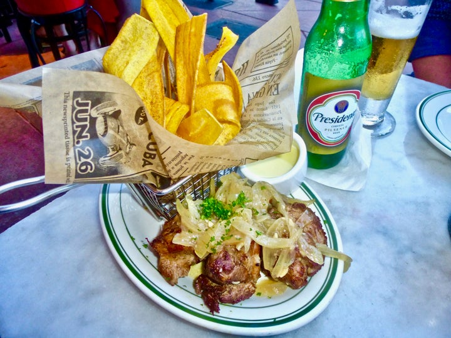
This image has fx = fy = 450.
(1) Determine whether the white plate located at (184, 296) is narrower than 10 inches. Write 1 for yes and 0 for no.
Solution: 1
(2) Determine whether the fried pork chunk located at (312, 239) is narrower than 1.4 inches. Write 1 for yes and 0 for no.
Solution: 0
(3) How long is the white ramekin located at (285, 178), measured along its longest visible side, in inches? Use a full sentence.
Solution: Measured end to end, the white ramekin located at (285, 178) is approximately 2.6 inches.
